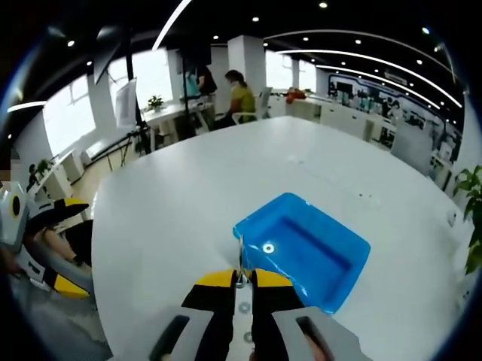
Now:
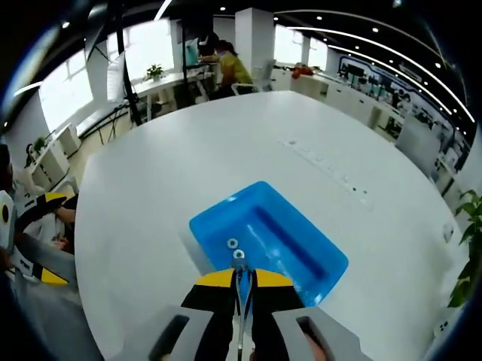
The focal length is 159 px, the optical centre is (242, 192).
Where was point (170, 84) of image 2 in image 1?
[172, 115]
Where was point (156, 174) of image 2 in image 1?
[179, 196]
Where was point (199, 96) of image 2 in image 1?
[199, 127]
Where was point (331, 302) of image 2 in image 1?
[362, 289]
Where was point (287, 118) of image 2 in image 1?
[292, 141]
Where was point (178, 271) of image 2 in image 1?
hidden
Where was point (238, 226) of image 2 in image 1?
[270, 233]
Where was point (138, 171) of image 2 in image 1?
[160, 193]
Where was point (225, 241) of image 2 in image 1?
[261, 246]
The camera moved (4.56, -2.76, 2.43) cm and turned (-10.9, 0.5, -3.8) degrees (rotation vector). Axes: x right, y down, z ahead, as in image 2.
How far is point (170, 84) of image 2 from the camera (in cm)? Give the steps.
Match in image 1: (172, 115)
Lens distortion: too large to triangulate
Depth ≈ 141.6 cm
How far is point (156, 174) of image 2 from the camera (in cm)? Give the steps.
Match in image 1: (179, 196)
Lens distortion: too large to triangulate
Depth ≈ 31.4 cm
